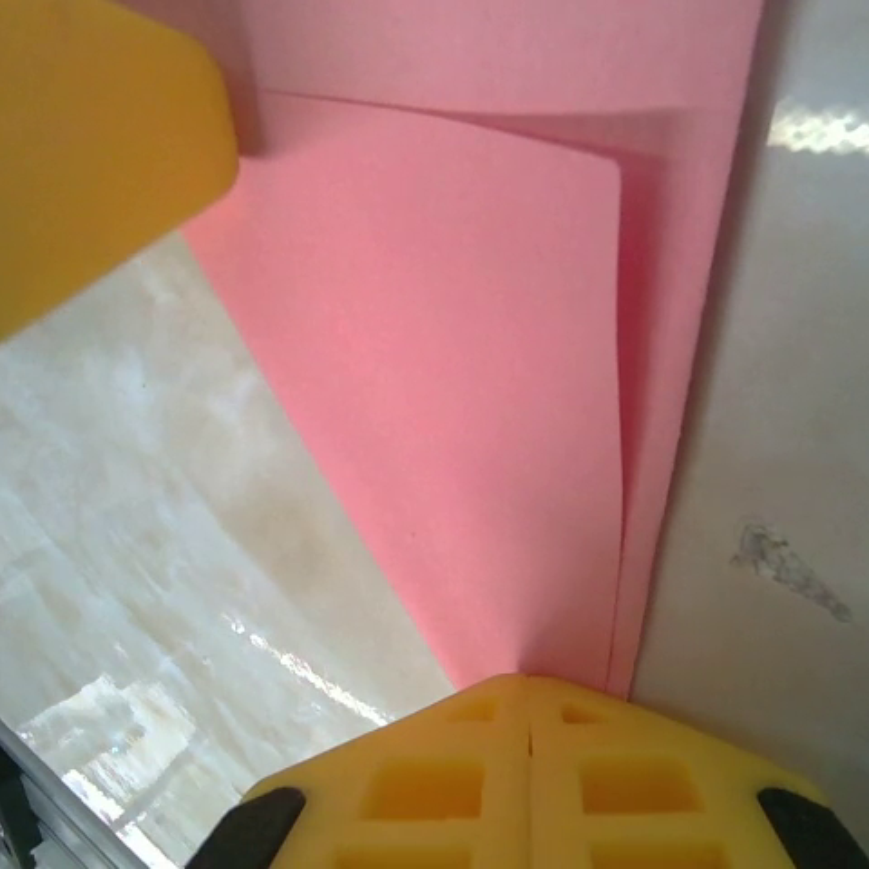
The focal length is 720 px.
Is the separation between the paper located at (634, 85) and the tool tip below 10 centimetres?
Yep
